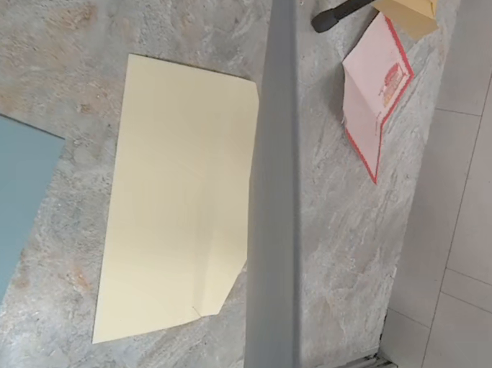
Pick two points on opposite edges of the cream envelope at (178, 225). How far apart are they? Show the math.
True size ≈ 22.1 cm
Opposite edges: (166, 327), (198, 68)
Size in the image = √((198 - 166)² + (327 - 68)²) = 261 px
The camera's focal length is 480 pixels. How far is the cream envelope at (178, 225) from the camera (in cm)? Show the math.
Depth = focal length × true size / size in the image = 480 × 22.1 / 261 = 40.6 cm
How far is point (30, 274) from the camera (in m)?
0.34
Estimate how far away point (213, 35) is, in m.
0.41
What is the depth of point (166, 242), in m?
0.42
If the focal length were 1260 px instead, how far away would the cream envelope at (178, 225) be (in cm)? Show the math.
Depth = focal length × true size / size in the image = 1260 × 22.1 / 261 = 106.7 cm
